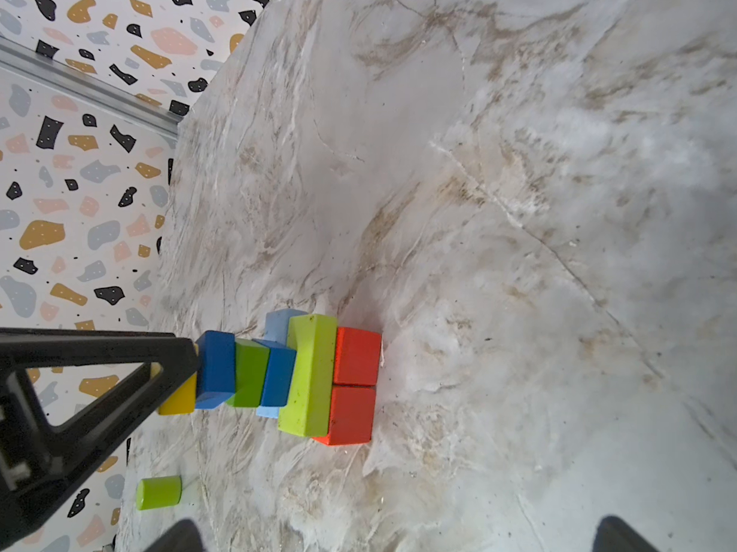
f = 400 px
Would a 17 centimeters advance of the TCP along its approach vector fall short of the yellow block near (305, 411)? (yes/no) No.
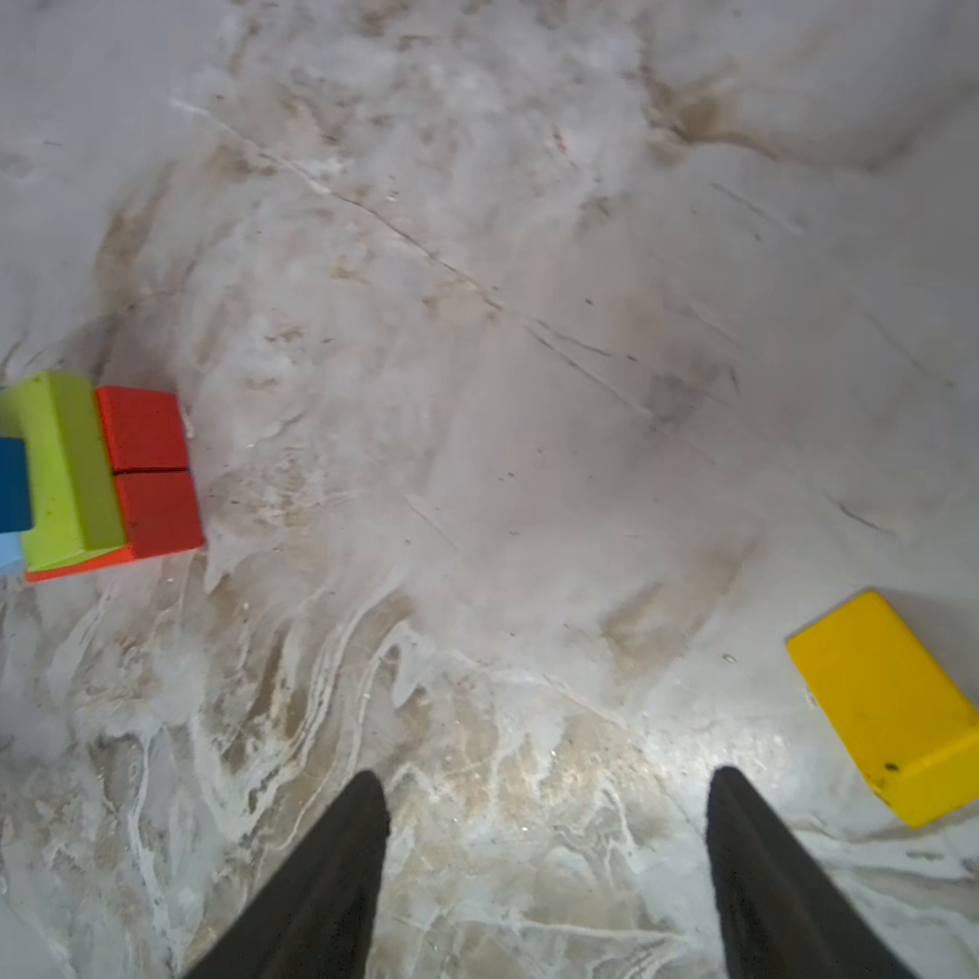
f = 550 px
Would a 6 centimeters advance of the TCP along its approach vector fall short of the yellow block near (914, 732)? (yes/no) No.
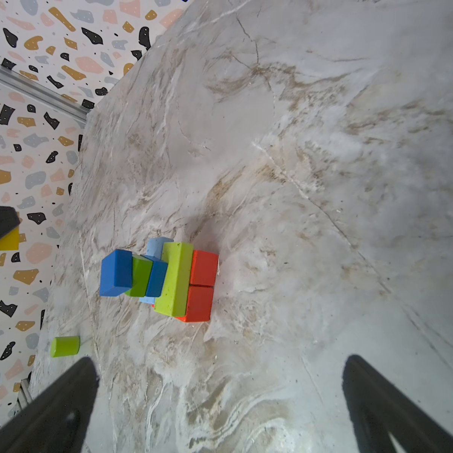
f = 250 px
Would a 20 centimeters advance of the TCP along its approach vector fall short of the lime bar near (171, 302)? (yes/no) No.
